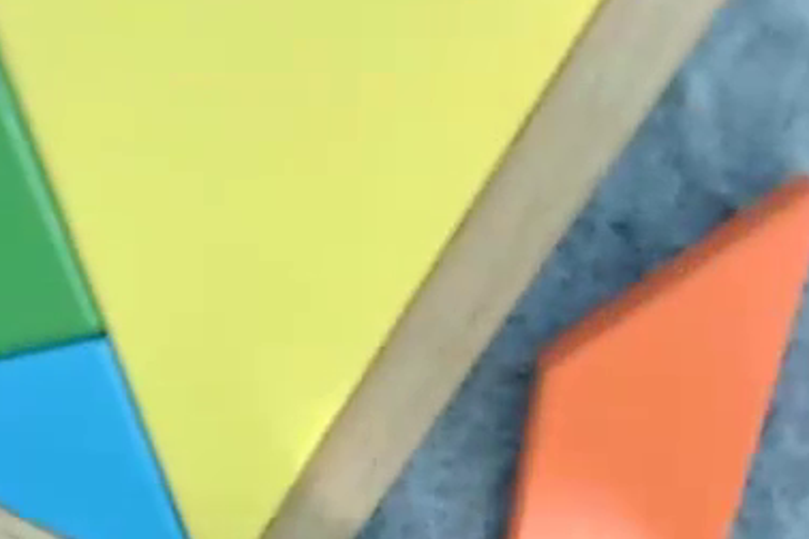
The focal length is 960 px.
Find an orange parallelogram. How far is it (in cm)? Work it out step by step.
Location: (655, 439)
Edge pixels: (529, 408), (746, 474)
Apparent span = √((746 − 529)² + (474 − 408)²) = 227 px
Physical span ≈ 2.7 cm
Depth = focal length × physical span ÷ apparent span = 960 × 2.7 ÷ 227 = 11.4 cm
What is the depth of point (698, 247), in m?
0.104
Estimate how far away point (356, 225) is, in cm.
9.8
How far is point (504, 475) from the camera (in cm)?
12.0
